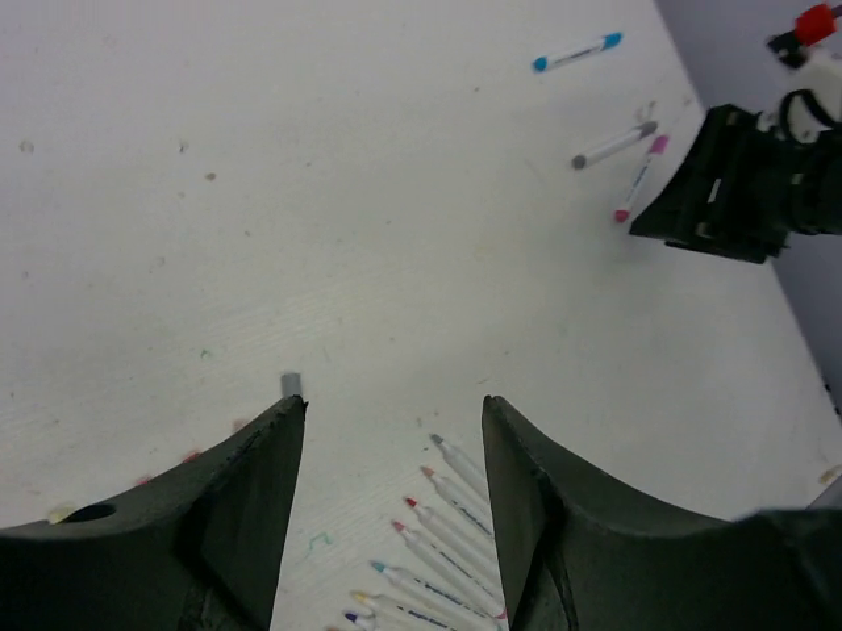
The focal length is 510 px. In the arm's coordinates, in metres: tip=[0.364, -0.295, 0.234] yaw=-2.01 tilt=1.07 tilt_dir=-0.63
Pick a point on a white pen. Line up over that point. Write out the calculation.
White pen: pixel (457, 459)
Where the gripper would land: (301, 413)
Gap right in the image ≈ 0.120 m
Gap up in the image ≈ -0.033 m
Image right, in the arm's axes = (cos(yaw), sin(yaw)) = (cos(-2.01), sin(-2.01)) = (-0.425, -0.905)
Image up, in the arm's axes = (-sin(yaw), cos(yaw)) = (0.905, -0.425)
Move = gap right × image right + gap up × image up = 0.120 × (-0.425, -0.905) + (-0.033) × (0.905, -0.425) = (-0.081, -0.095) m
New position = tip + move = (0.364, -0.295) + (-0.081, -0.095) = (0.283, -0.390) m
Distance to move = √((-0.081)² + (-0.095)²) = 0.125 m
Lined up before moving (within 0.02 m)? 0.125 ≥ 0.02, so no
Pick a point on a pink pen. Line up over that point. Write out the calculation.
Pink pen: pixel (621, 216)
Where the gripper would land: (301, 413)
Gap right in the image ≈ 0.296 m
Gap up in the image ≈ 0.193 m
Image right, in the arm's axes = (cos(yaw), sin(yaw)) = (cos(-2.01), sin(-2.01)) = (-0.425, -0.905)
Image up, in the arm's axes = (-sin(yaw), cos(yaw)) = (0.905, -0.425)
Move = gap right × image right + gap up × image up = 0.296 × (-0.425, -0.905) + 0.193 × (0.905, -0.425) = (0.049, -0.350) m
New position = tip + move = (0.364, -0.295) + (0.049, -0.350) = (0.413, -0.645) m
Distance to move = √(0.049² + (-0.350)²) = 0.353 m
Lined up before moving (within 0.02 m)? 0.353 ≥ 0.02, so no
